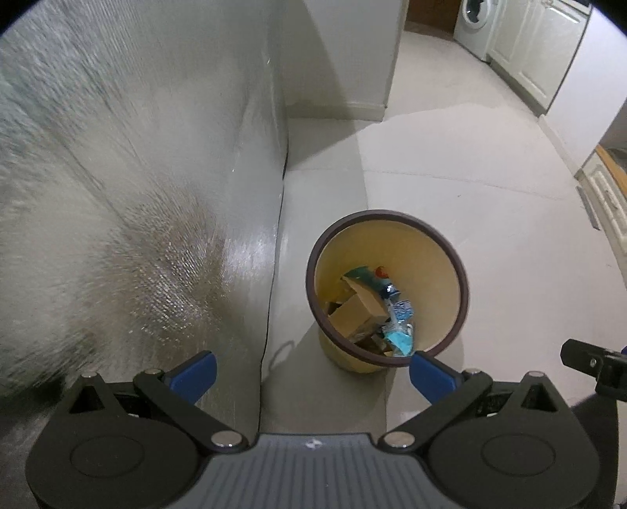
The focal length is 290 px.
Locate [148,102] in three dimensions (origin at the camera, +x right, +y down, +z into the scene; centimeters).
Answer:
(-10.4, -11.6, 13.6)

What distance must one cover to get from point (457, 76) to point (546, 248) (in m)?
1.248

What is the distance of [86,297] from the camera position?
0.355 ft

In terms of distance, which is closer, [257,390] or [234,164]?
[234,164]

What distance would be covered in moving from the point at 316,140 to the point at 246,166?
59.7 cm

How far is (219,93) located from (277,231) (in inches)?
18.57

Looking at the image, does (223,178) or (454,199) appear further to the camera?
(454,199)

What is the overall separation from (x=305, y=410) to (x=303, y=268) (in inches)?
12.84

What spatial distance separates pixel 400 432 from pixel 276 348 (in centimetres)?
57.7

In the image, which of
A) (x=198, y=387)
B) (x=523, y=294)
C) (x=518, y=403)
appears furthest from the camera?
(x=523, y=294)

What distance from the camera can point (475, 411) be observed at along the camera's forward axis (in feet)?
0.251

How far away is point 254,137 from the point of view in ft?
1.423

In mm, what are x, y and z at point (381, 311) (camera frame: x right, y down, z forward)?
(122, 45, 506)

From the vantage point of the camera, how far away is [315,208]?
2.547 feet

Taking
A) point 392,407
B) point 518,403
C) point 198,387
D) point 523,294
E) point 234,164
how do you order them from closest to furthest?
point 518,403, point 198,387, point 234,164, point 392,407, point 523,294

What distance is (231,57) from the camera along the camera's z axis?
0.875 ft

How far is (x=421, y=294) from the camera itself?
0.512 metres

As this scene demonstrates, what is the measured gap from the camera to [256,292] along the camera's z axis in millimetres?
520

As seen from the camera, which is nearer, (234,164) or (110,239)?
(110,239)

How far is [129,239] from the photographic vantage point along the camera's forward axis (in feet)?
0.476

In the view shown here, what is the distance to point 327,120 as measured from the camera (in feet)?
3.140

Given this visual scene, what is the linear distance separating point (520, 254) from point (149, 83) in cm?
95.8

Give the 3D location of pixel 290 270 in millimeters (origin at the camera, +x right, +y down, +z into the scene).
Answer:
(-52, -36, 699)
